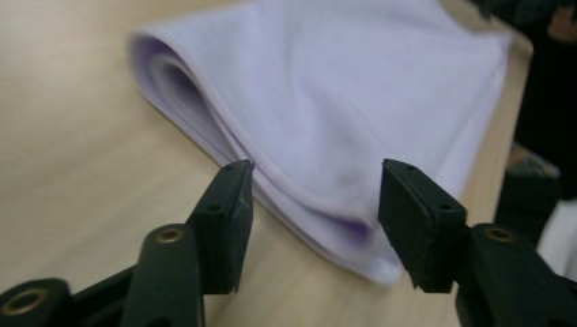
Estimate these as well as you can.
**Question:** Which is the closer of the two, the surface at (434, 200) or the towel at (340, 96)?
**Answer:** surface at (434, 200)

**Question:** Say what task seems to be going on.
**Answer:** The gripper seems to be handling or folding a piece of fabric on a table.

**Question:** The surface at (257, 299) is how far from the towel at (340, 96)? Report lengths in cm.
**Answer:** 13.3

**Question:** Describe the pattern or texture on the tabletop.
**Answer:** The tabletop has a light wood-grain look.

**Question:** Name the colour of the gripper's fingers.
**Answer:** The gripper's fingers are black.

